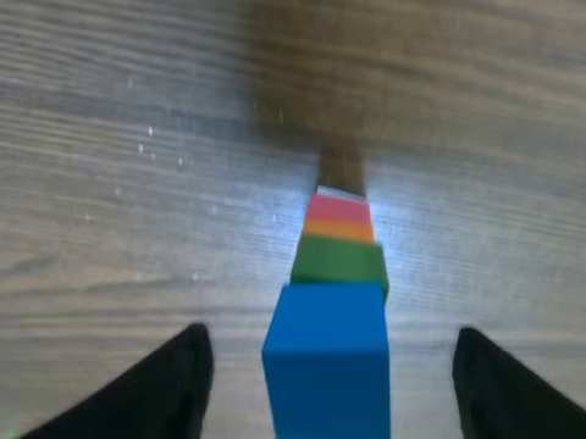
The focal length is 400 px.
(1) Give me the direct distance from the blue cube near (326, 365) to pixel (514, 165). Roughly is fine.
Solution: 15 cm
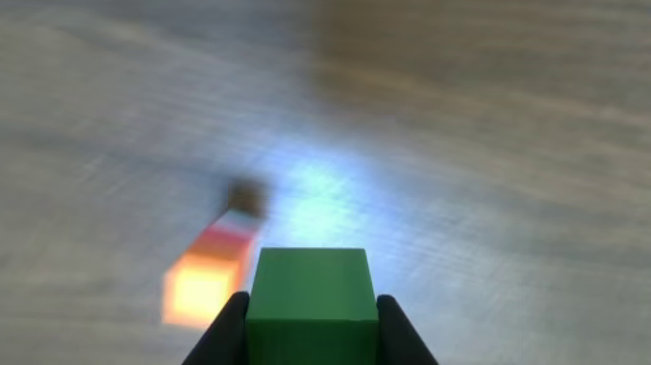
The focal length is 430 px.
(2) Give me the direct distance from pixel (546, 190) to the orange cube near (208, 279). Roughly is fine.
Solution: 19 cm
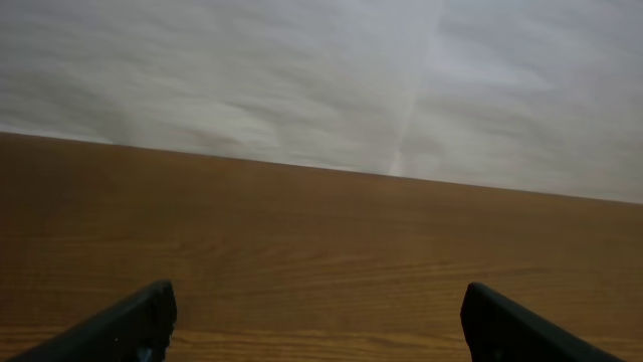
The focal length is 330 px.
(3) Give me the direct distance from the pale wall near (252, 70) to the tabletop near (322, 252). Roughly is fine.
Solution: 34 cm
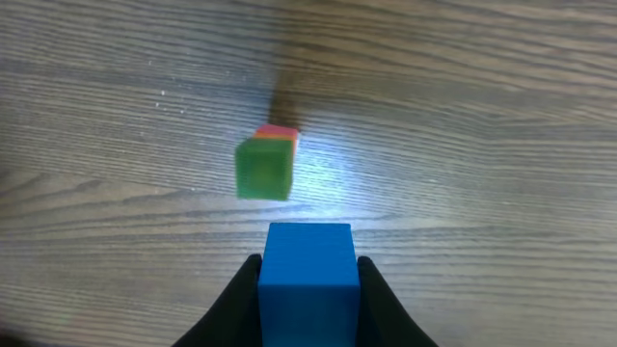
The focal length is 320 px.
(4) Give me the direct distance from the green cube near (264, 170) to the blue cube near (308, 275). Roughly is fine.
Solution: 9 cm
